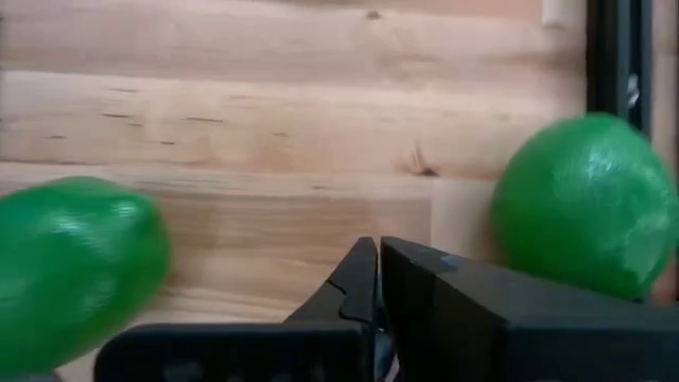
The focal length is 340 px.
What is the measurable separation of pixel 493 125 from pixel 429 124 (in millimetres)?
37

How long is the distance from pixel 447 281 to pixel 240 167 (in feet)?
0.47

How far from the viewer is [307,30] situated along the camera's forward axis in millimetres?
188

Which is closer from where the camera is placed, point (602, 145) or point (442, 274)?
point (442, 274)

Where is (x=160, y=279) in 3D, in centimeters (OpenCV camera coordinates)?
(-7.8, 3.7, 14.3)

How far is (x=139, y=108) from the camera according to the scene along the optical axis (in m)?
0.18

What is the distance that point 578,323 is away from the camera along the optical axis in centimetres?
3.5

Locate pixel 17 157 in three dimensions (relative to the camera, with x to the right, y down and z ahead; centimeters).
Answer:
(-17.0, -1.7, 17.5)

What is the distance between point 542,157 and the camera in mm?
147

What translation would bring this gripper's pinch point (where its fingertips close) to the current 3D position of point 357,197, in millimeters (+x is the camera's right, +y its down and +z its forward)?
(-5, -15, 77)

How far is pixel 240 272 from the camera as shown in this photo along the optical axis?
0.592ft

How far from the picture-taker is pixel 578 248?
0.14 metres

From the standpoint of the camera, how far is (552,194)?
0.459ft

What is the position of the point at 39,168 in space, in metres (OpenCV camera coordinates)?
(-0.159, -0.012, 0.175)

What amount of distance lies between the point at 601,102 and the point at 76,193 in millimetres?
251

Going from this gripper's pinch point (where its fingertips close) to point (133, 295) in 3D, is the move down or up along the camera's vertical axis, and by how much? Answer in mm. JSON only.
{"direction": "down", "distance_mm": 21}

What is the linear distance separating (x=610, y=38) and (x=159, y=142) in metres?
0.25

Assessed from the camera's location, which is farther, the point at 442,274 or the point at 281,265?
the point at 281,265

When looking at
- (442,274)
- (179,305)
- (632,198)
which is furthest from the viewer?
(179,305)

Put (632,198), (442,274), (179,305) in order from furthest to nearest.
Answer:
(179,305) → (632,198) → (442,274)

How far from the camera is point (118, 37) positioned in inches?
7.13

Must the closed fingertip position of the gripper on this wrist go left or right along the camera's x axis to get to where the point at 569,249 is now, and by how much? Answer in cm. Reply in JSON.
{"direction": "right", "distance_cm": 7.9}

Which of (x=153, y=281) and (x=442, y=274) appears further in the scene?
(x=153, y=281)

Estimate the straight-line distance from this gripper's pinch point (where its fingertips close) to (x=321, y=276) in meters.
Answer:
0.08

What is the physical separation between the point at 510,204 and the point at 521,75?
0.09 m

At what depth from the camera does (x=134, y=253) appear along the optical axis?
0.417ft

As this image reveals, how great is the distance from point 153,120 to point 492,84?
188 millimetres
